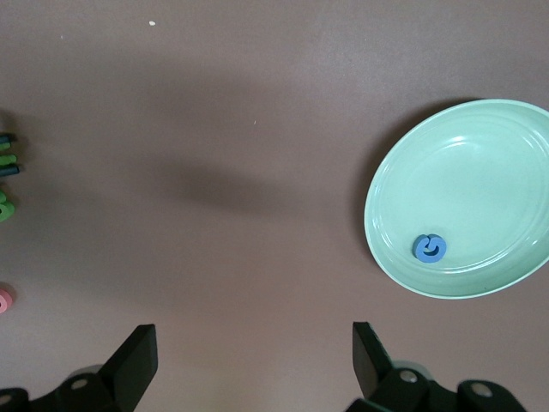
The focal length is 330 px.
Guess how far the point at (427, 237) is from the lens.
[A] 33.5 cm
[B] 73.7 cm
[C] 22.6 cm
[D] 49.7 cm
A
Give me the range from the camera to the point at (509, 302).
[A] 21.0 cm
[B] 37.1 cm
B
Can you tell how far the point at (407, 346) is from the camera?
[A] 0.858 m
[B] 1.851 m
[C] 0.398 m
C
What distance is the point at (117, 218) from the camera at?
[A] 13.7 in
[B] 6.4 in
A
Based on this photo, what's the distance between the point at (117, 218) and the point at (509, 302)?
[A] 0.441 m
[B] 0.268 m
A
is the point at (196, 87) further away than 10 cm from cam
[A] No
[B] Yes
B
